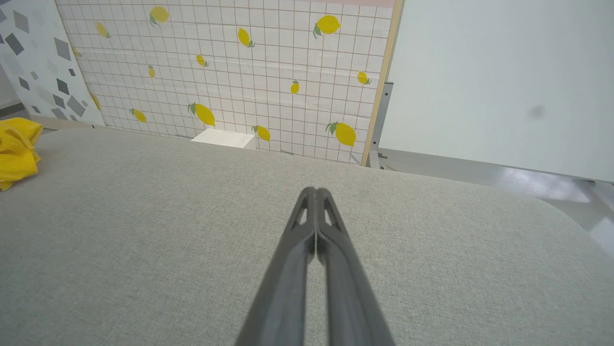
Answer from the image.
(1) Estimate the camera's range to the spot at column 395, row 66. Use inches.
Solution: 34.8 in
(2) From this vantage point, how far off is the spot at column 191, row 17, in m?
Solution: 0.772 m
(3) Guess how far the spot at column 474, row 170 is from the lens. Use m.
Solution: 1.024 m
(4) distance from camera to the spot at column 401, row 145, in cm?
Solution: 104.8 cm
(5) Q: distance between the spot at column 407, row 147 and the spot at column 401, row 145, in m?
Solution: 0.029 m
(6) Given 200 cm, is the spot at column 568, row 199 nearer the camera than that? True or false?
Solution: true
